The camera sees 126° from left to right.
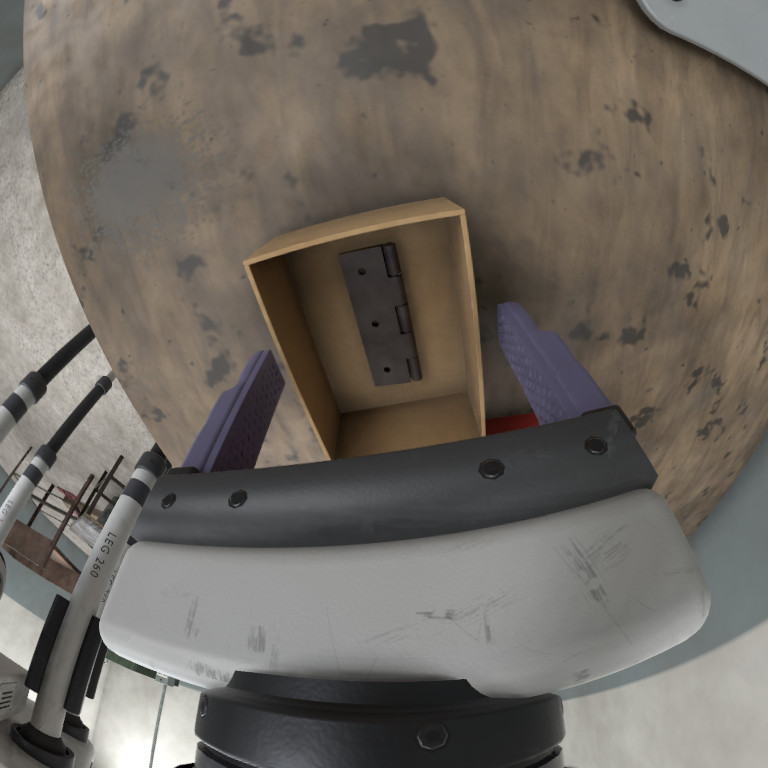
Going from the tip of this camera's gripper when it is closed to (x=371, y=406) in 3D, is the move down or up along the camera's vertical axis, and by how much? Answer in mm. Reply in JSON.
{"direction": "down", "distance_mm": 30}

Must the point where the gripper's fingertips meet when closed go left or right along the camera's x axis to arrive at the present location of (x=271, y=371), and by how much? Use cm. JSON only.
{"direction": "left", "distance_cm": 5.0}

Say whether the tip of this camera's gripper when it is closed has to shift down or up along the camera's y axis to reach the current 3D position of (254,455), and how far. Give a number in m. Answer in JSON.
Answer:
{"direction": "down", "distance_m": 0.043}

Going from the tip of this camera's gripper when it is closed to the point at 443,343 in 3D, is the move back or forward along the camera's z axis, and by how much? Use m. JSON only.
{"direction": "forward", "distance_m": 0.028}

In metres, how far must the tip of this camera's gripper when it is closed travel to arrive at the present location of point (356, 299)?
0.028

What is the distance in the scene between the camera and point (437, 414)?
0.618ft

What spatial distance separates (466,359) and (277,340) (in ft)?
0.310

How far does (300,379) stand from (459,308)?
0.269 feet

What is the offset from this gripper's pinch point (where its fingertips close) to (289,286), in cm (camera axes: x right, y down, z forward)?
(-4.4, -2.8, 0.3)

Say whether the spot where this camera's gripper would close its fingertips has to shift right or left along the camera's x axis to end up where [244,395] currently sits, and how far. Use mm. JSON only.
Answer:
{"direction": "left", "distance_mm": 53}

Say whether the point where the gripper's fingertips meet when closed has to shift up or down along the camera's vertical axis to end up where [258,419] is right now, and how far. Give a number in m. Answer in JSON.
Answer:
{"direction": "down", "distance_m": 0.031}

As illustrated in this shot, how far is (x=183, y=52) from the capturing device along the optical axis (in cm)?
9.0

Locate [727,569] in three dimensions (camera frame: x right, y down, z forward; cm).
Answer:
(50.5, 27.3, 27.8)

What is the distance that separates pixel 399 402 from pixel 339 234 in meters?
0.115

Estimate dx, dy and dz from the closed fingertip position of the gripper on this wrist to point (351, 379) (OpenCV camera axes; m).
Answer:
(-0.018, 0.015, 0.042)

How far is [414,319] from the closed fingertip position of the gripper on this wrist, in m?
0.030

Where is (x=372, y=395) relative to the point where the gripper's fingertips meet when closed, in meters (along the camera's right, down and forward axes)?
(-0.007, 0.024, 0.049)

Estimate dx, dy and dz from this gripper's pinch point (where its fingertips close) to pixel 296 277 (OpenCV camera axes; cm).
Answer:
(-4.2, -3.4, 0.8)

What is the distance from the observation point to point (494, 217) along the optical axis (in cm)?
14.5

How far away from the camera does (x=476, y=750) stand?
21mm
